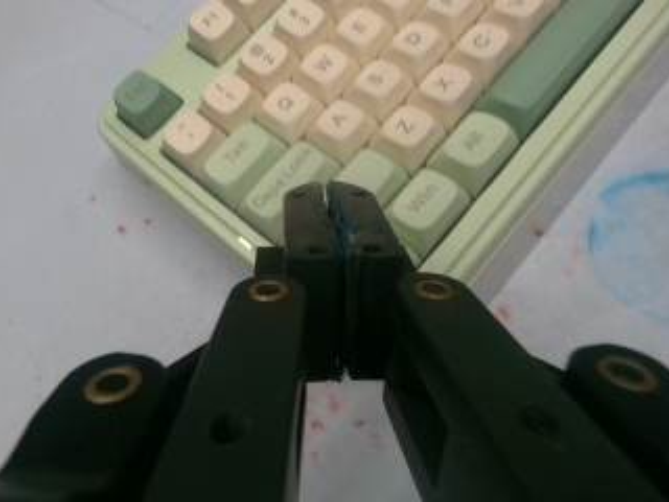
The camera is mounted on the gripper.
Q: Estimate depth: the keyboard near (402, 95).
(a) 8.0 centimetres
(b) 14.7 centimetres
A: b
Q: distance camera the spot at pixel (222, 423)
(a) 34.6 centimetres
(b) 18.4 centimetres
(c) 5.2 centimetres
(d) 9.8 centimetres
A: c
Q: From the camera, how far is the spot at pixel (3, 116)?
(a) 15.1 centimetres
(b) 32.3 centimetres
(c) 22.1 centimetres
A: c
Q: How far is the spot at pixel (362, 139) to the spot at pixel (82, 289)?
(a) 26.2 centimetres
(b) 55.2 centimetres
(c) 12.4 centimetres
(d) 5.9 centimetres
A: c
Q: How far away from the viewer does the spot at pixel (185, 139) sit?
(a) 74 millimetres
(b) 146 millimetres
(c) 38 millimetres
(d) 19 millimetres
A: b
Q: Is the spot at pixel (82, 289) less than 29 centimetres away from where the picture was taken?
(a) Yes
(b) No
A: a
